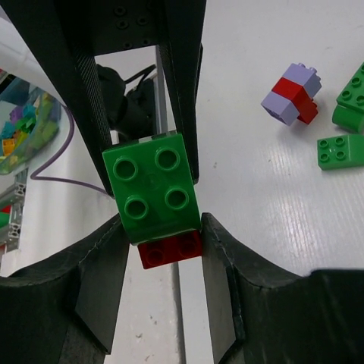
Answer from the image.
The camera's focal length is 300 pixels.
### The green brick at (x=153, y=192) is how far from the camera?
About 12 centimeters

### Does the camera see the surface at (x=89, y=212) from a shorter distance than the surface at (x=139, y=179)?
No

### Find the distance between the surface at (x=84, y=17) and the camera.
About 12 centimeters

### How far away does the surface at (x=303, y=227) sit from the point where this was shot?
About 34 centimeters

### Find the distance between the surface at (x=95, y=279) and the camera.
About 8 centimeters

